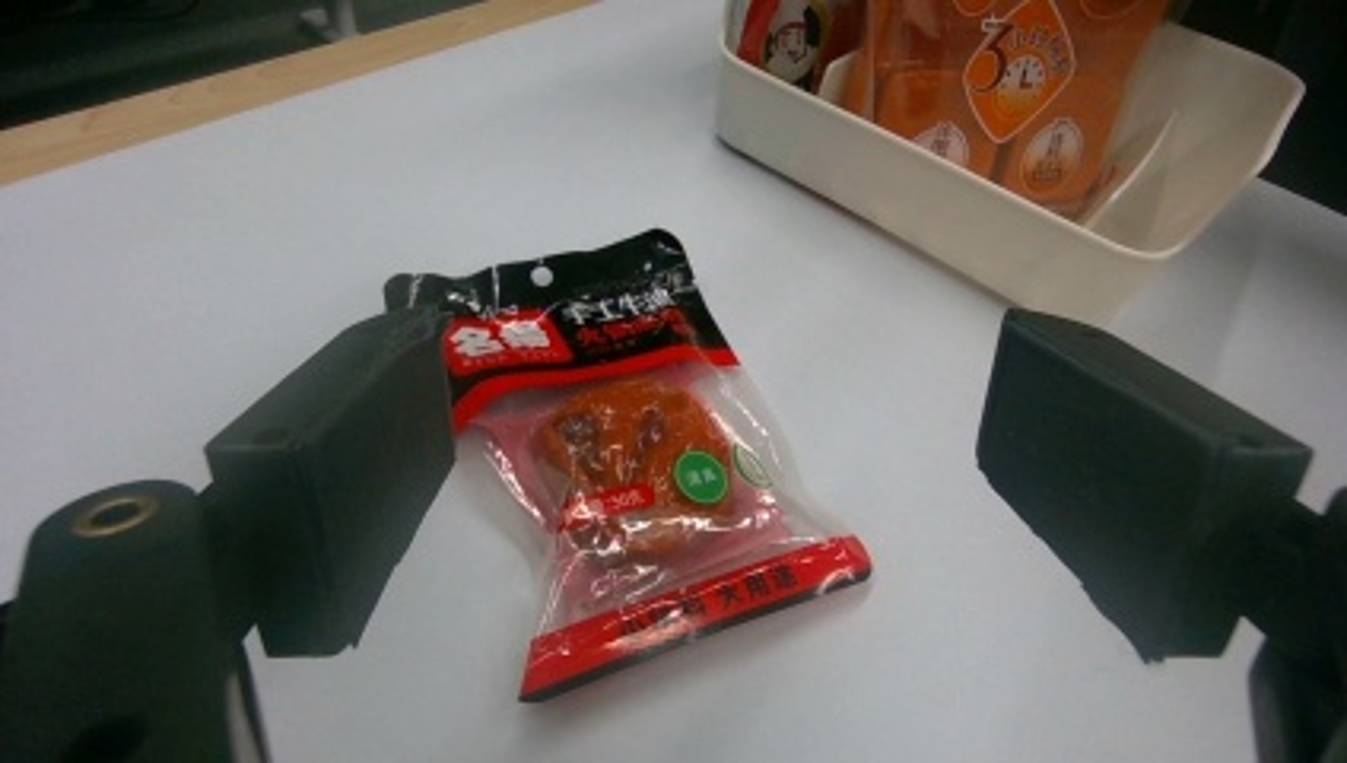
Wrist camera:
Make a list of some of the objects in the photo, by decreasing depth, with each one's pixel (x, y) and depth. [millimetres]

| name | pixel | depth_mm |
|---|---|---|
| white plastic basket | [1202, 116] | 329 |
| orange snack package | [1027, 96] | 314 |
| red snack package | [602, 389] | 229 |

